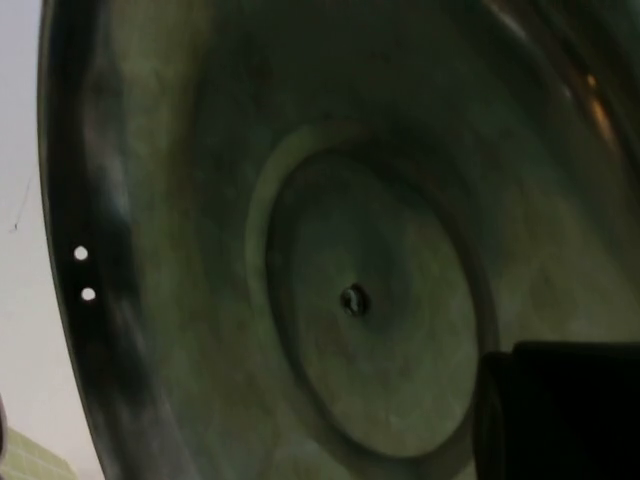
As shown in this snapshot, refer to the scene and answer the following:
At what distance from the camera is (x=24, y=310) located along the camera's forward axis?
743 mm

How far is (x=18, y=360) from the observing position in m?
0.79

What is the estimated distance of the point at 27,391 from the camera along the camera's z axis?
833mm

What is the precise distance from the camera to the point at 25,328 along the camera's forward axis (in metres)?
0.76

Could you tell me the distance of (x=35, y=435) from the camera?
89.6cm

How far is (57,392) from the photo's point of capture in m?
0.87
